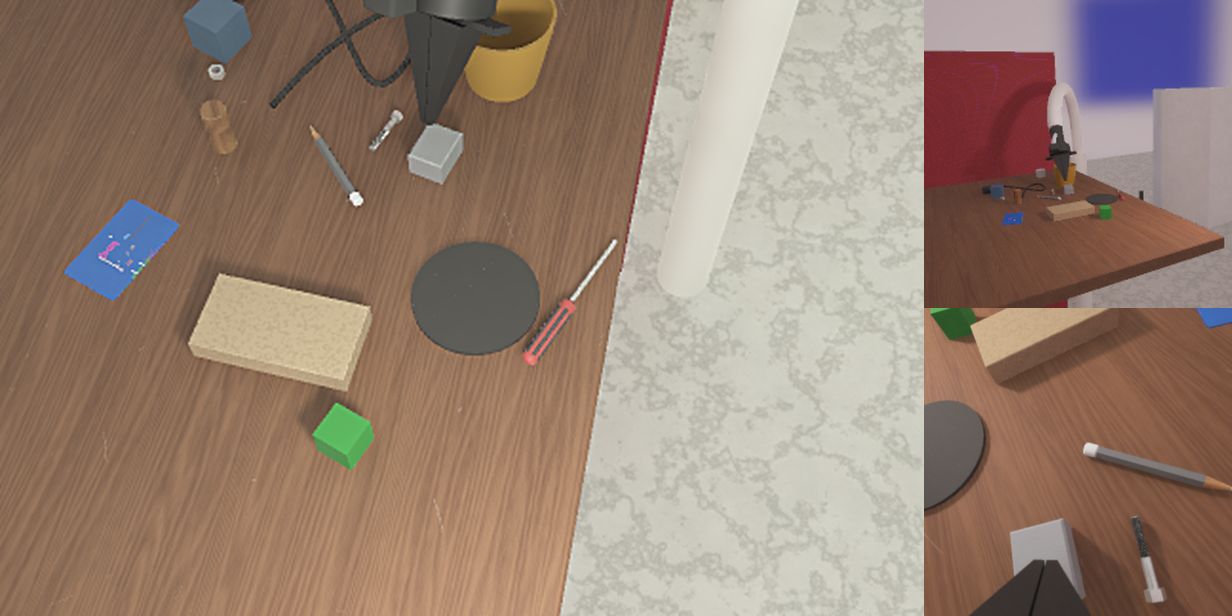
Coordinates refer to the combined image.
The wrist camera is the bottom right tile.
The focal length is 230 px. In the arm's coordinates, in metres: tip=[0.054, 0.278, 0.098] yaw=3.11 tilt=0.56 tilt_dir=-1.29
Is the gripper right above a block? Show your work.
Block: pixel (1047, 548)
Spot straight below the gripper: (1056, 566)
Gap right in the image ≈ -0.005 m
Gap up in the image ≈ 0.008 m
Image right, in the arm's axes = (cos(yaw), sin(yaw)) = (cos(3.11), sin(3.11)) = (-1.000, 0.032)
Image up, in the arm's axes = (-sin(yaw), cos(yaw)) = (-0.032, -1.000)
Move = gap right × image right + gap up × image up = -0.005 × (-1.000, 0.032) + 0.008 × (-0.032, -1.000) = (0.005, -0.008) m
New position = tip + move = (0.054, 0.278) + (0.005, -0.008) = (0.059, 0.270) m
Length of the move = √(0.005² + (-0.008)²) = 0.009 m
Lined up (within 0.02 m)? 0.009 < 0.02, so yes
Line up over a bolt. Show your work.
Bolt: pixel (1147, 565)
Spot straight below the gripper: (1056, 566)
Gap right in the image ≈ 0.046 m
Gap up in the image ≈ 0.000 m
Image right, in the arm's axes = (cos(yaw), sin(yaw)) = (cos(3.11), sin(3.11)) = (-1.000, 0.032)
Image up, in the arm's axes = (-sin(yaw), cos(yaw)) = (-0.032, -1.000)
Move = gap right × image right + gap up × image up = 0.046 × (-1.000, 0.032) + 0.000 × (-0.032, -1.000) = (-0.046, 0.001) m
New position = tip + move = (0.054, 0.278) + (-0.046, 0.001) = (0.008, 0.279) m
Length of the move = √((-0.046)² + 0.001²) = 0.046 m
Already lined up (within 0.02 m)? 0.046 ≥ 0.02, so no
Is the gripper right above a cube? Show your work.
Cube: pixel (955, 321)
Spot straight below the gripper: (1056, 566)
Gap right in the image ≈ -0.116 m
Gap up in the image ≈ 0.229 m
Image right, in the arm's axes = (cos(yaw), sin(yaw)) = (cos(3.11), sin(3.11)) = (-1.000, 0.032)
Image up, in the arm's axes = (-sin(yaw), cos(yaw)) = (-0.032, -1.000)
Move = gap right × image right + gap up × image up = -0.116 × (-1.000, 0.032) + 0.229 × (-0.032, -1.000) = (0.109, -0.233) m
New position = tip + move = (0.054, 0.278) + (0.109, -0.233) = (0.163, 0.045) m
Length of the move = √(0.109² + (-0.233)²) = 0.257 m
Lined up (within 0.02 m)? 0.257 ≥ 0.02, so no
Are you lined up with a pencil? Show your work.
Pencil: pixel (1155, 467)
Spot straight below the gripper: (1056, 566)
Gap right in the image ≈ 0.058 m
Gap up in the image ≈ 0.056 m
Image right, in the arm's axes = (cos(yaw), sin(yaw)) = (cos(3.11), sin(3.11)) = (-1.000, 0.032)
Image up, in the arm's axes = (-sin(yaw), cos(yaw)) = (-0.032, -1.000)
Move = gap right × image right + gap up × image up = 0.058 × (-1.000, 0.032) + 0.056 × (-0.032, -1.000) = (-0.060, -0.054) m
New position = tip + move = (0.054, 0.278) + (-0.060, -0.054) = (-0.006, 0.224) m
Length of the move = √((-0.060)² + (-0.054)²) = 0.081 m
Lined up (within 0.02 m)? 0.081 ≥ 0.02, so no
